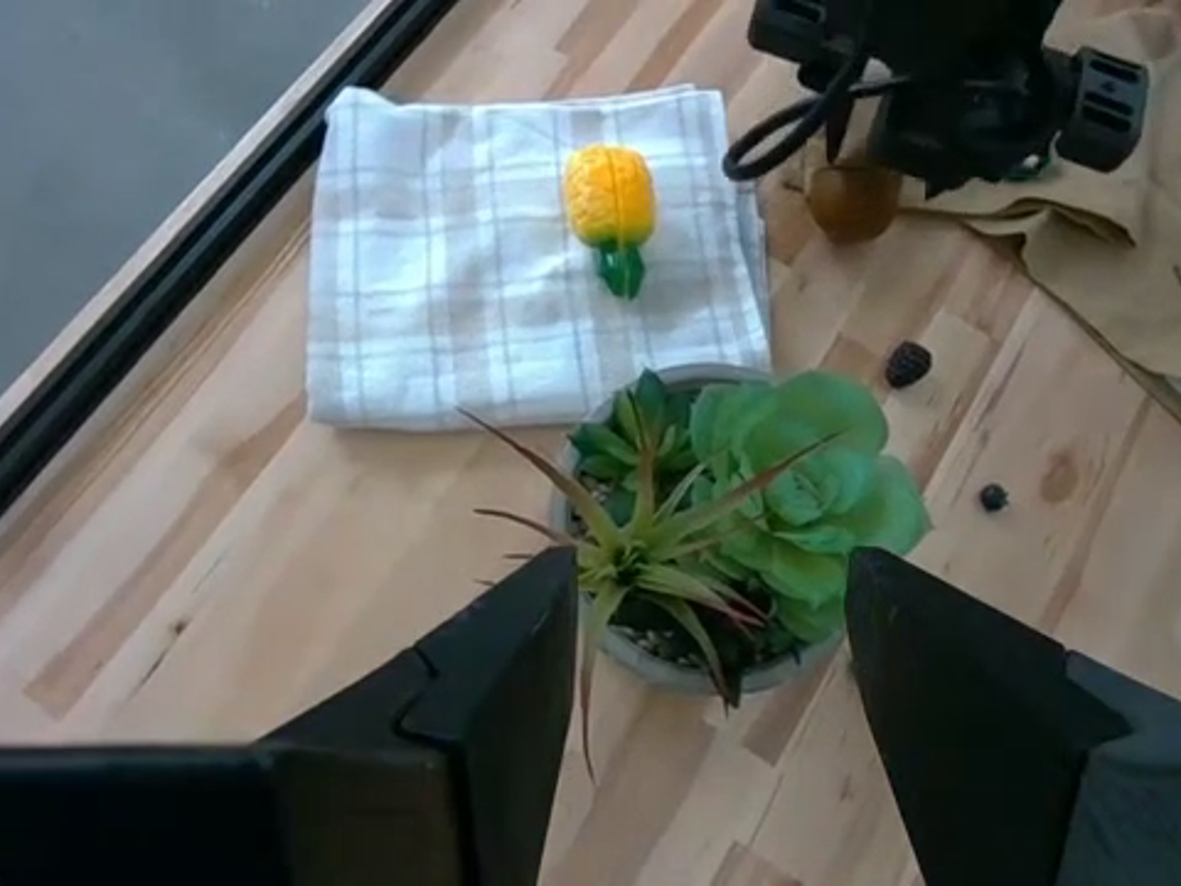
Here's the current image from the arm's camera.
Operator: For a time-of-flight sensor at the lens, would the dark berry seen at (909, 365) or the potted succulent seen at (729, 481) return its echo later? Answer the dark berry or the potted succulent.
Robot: The dark berry
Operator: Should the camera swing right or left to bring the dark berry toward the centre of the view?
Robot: Right
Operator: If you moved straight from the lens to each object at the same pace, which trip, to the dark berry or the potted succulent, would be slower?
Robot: The dark berry
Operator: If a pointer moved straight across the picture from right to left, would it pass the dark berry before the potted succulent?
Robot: Yes
